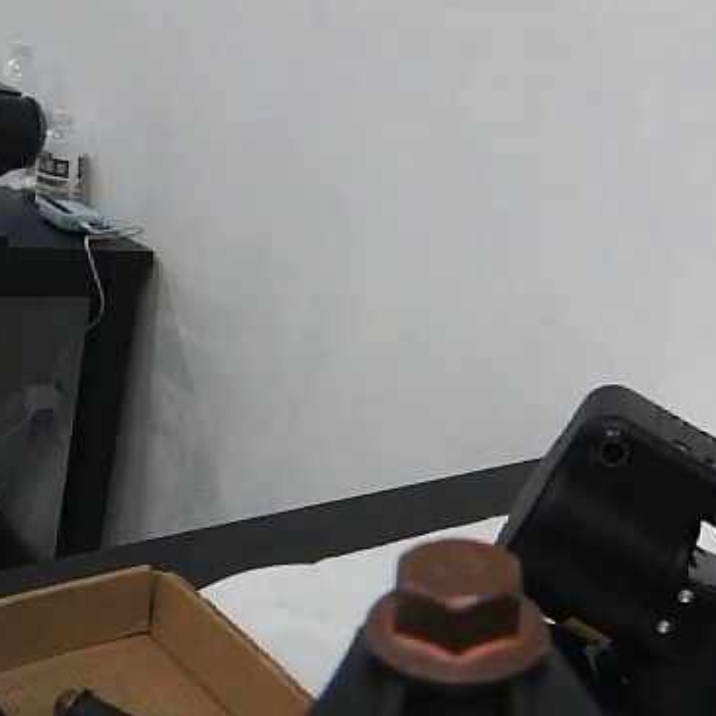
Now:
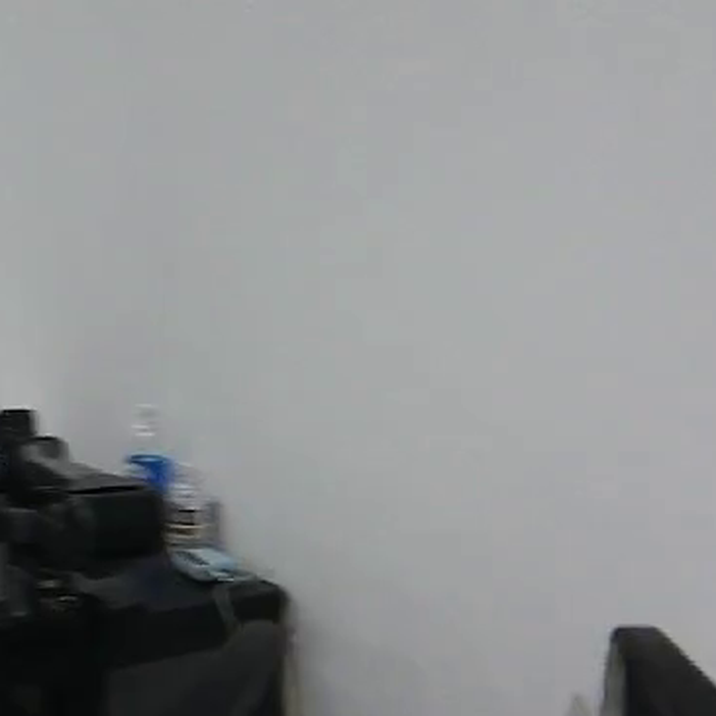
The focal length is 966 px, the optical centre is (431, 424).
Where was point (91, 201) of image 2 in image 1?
out of view
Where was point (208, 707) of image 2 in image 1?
on the gripper
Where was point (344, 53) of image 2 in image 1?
out of view
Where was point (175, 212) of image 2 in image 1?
out of view
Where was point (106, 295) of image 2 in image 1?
out of view
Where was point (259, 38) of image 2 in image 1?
out of view
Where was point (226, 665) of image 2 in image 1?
on the gripper
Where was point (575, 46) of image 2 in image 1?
out of view
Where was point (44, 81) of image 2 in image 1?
out of view
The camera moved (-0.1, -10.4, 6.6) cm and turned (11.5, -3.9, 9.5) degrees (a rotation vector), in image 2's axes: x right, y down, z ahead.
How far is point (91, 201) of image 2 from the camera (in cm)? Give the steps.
Match in image 1: out of view, so can't triangulate
Depth ≈ 73.5 cm
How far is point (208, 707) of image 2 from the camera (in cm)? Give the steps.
Match in image 1: it moves with the camera, so can't triangulate
Depth ≈ 10.2 cm
